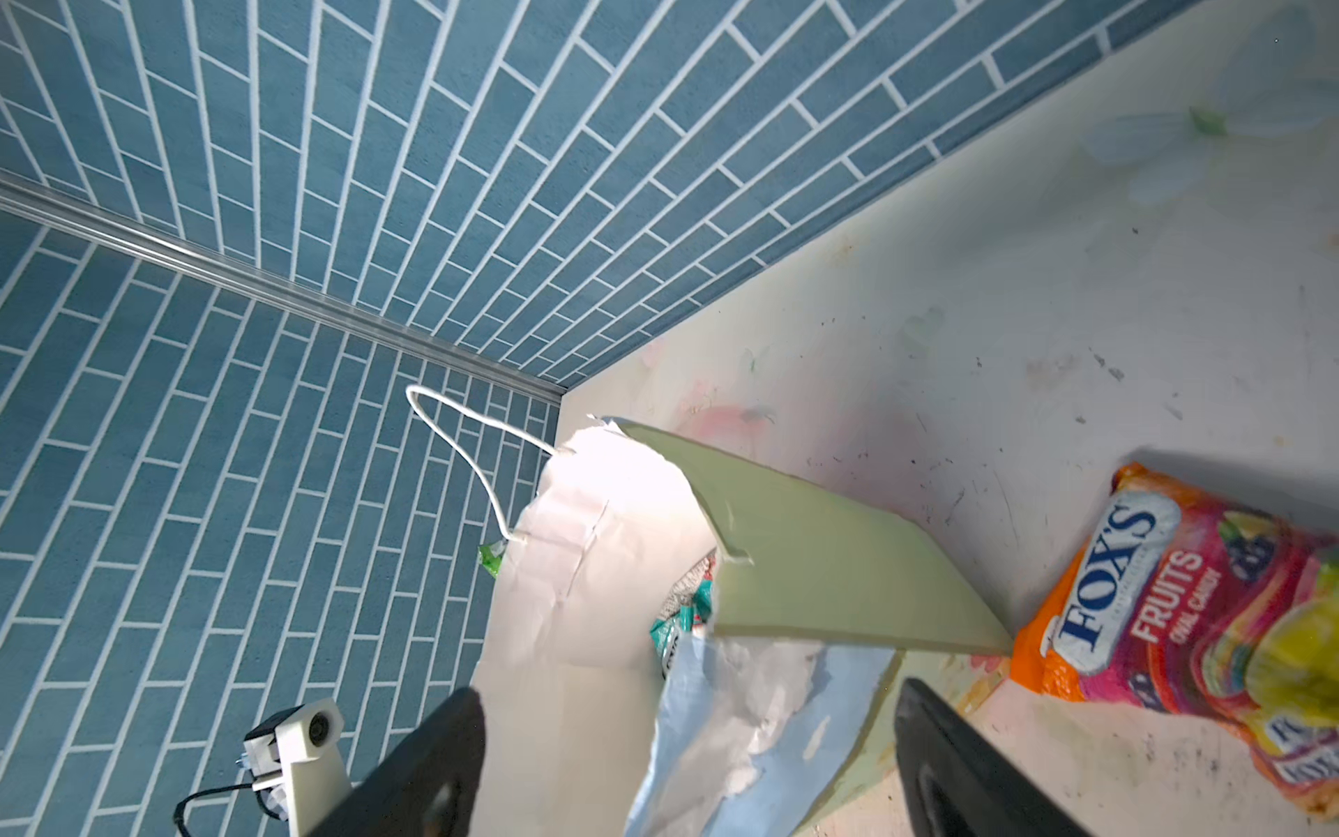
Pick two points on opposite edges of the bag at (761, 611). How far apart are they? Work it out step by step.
Actual span ≈ 31.5 cm
Opposite edges: (490, 611), (989, 611)
Span in pixels = 989 − 490 = 499 px
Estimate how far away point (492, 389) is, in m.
0.95
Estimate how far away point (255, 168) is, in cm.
54.7
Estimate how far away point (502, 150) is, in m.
0.50
